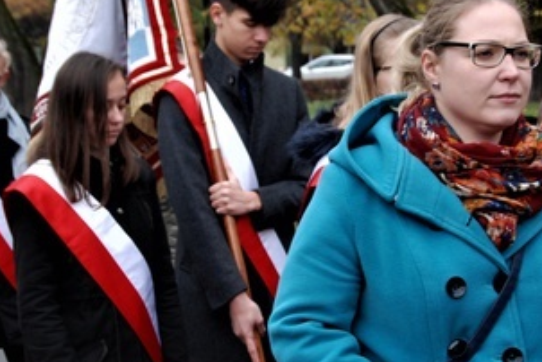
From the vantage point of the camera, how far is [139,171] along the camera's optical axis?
410 centimetres

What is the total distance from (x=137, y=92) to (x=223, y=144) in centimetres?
51

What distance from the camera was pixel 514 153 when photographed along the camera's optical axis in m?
2.43

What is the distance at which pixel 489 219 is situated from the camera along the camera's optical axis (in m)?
2.37

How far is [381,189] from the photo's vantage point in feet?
7.73

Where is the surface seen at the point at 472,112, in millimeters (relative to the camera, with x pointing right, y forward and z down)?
(374, 2432, -128)

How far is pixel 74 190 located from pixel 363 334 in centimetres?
163

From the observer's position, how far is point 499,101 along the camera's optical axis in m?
2.42

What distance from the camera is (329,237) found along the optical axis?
7.88 ft

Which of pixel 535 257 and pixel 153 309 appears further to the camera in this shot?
pixel 153 309

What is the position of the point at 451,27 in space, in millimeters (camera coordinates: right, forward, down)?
(340, 2470, -289)

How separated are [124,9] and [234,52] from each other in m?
1.04

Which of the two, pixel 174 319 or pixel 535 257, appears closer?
pixel 535 257

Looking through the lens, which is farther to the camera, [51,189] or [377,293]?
[51,189]

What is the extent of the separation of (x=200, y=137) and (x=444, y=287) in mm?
2090

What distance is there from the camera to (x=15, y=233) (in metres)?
3.84

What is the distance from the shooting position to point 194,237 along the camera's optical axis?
4180 mm

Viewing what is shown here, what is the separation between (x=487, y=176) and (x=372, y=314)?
0.33m

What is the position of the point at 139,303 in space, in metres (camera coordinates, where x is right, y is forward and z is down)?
(-0.39, 3.93, 0.37)

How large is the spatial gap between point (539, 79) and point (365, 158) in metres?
31.8

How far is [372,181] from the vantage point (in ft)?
7.77
